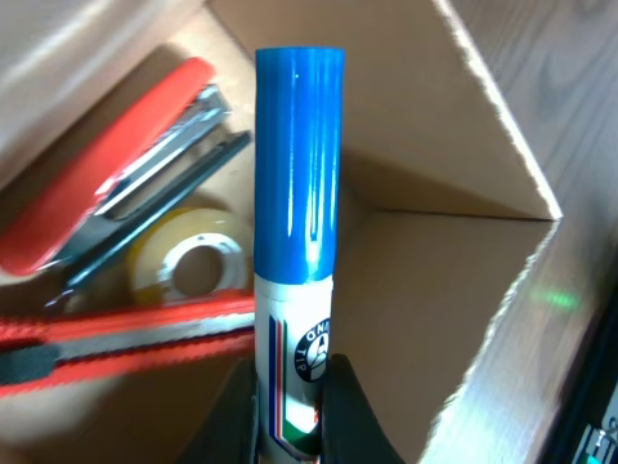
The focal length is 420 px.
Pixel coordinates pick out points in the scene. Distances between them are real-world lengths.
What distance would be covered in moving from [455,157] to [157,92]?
11.0 centimetres

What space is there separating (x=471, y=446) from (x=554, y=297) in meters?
0.133

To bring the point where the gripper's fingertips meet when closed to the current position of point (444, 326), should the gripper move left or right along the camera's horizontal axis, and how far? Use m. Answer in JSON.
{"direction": "right", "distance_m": 0.054}

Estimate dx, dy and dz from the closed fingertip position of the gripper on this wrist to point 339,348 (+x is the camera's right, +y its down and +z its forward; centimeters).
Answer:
(2.0, 1.4, 7.9)

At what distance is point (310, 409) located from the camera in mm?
69

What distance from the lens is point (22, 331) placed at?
0.429 feet

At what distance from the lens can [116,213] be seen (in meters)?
0.154

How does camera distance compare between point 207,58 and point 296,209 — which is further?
point 207,58

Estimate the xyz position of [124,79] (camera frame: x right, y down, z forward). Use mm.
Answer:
(-73, -60, 160)

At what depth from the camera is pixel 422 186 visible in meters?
0.181

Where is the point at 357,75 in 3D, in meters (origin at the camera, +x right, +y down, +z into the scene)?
(0.017, -0.056, 0.150)

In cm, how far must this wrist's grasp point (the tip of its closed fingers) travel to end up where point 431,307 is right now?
8.2

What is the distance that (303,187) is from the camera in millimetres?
70

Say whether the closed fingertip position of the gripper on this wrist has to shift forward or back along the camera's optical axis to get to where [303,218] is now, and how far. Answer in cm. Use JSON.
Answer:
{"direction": "back", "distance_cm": 2.4}

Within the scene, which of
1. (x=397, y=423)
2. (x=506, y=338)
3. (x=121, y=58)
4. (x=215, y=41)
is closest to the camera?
(x=397, y=423)

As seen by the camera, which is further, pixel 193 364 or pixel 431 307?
pixel 193 364

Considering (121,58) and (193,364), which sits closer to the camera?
(121,58)

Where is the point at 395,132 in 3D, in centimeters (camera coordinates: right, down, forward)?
(3.3, -3.9, 16.4)

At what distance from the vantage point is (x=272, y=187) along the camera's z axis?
0.070 metres

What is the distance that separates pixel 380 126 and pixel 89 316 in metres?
0.130

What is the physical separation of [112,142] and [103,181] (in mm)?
14

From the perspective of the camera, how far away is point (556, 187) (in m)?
0.328

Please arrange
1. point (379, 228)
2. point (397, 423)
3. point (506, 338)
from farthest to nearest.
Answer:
point (506, 338), point (379, 228), point (397, 423)

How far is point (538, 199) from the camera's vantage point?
0.480 feet

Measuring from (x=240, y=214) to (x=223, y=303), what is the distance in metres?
0.047

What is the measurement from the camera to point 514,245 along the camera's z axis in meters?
0.152

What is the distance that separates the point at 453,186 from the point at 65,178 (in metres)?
0.143
